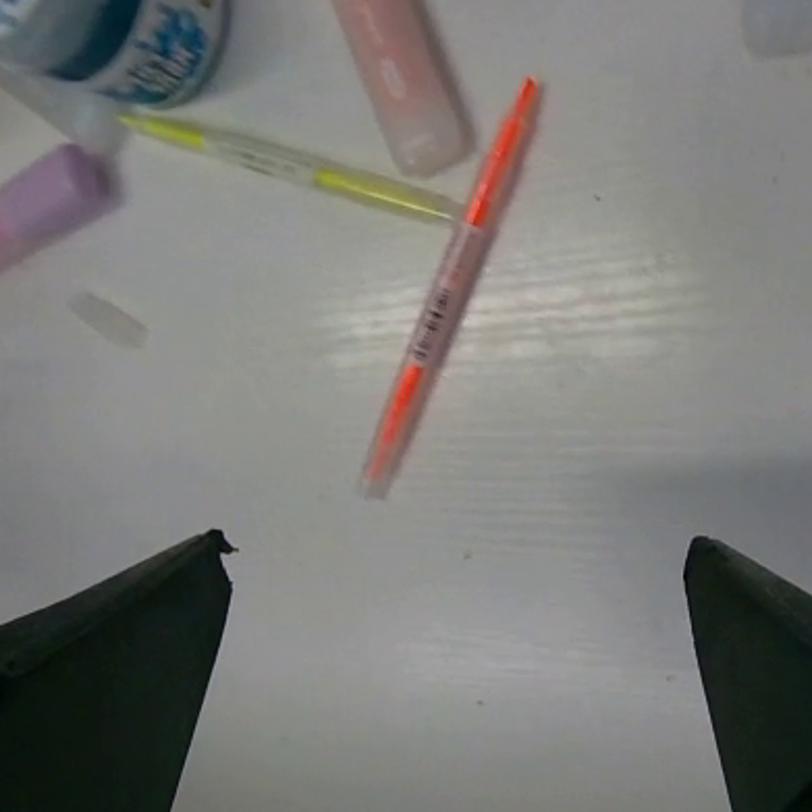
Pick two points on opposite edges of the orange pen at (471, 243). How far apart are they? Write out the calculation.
Actual size ≈ 14.4 cm
Edge pixels: (371, 494), (537, 80)
Size in pixels = √((537 - 371)² + (494 - 80)²) = 446 px
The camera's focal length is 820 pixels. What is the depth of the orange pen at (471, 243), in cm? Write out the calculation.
Depth = focal length · actual size / size in pixels = 820 · 14.4 / 446 = 26.5 cm
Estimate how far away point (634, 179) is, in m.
0.236
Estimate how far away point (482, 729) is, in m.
0.283
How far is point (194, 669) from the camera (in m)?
0.134
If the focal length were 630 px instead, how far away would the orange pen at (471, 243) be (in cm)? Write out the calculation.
Depth = focal length · actual size / size in pixels = 630 · 14.4 / 446 = 20.3 cm
